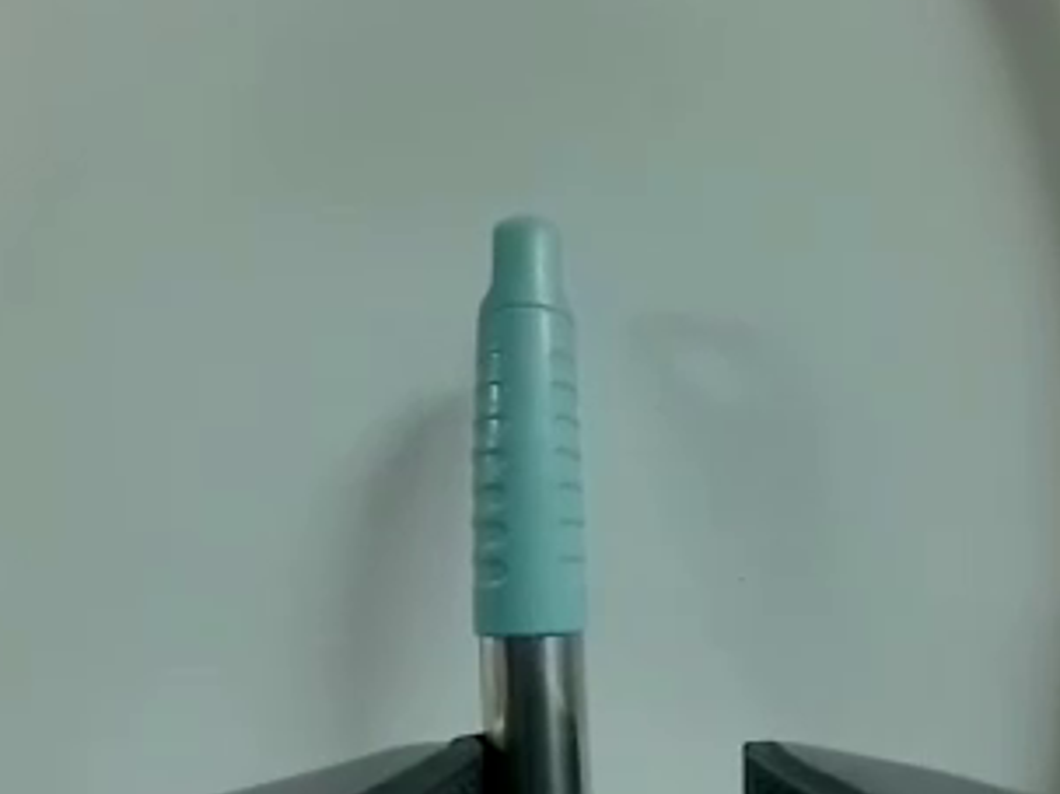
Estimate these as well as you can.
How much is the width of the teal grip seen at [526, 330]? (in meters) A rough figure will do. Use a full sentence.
The physical width of the teal grip seen at [526, 330] comes out to 0.02m.

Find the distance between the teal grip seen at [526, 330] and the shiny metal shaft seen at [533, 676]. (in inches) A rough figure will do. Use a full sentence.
As the crow flies, the teal grip seen at [526, 330] to the shiny metal shaft seen at [533, 676] is 3in.

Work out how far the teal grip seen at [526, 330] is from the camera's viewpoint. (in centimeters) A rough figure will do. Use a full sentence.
The teal grip seen at [526, 330] lies at roughly 10cm from the camera.

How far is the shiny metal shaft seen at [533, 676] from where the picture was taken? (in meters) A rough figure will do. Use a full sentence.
The camera is separated from the shiny metal shaft seen at [533, 676] by 0.10m.

